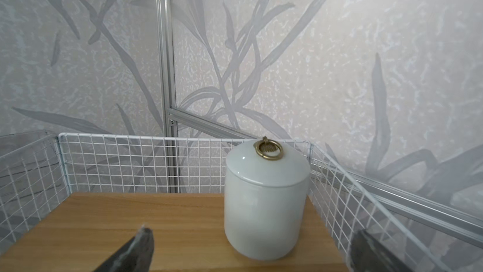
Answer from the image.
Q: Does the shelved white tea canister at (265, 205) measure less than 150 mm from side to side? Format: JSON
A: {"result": true}
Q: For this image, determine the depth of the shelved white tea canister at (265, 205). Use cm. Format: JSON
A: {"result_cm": 14.8}
